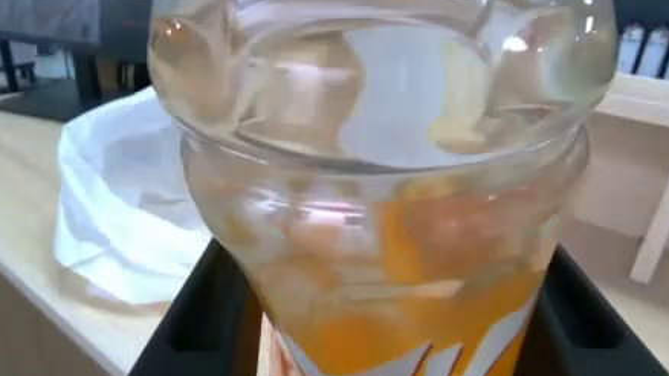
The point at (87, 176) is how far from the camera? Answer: 50.5 cm
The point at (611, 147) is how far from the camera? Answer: 57.8 cm
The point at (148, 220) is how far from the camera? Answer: 49.6 cm
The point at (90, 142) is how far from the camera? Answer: 51.5 cm
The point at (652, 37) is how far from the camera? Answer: 174.9 cm
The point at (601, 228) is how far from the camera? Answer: 60.3 cm
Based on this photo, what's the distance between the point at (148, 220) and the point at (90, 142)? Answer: 10.4 cm
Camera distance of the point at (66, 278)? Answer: 47.2 cm
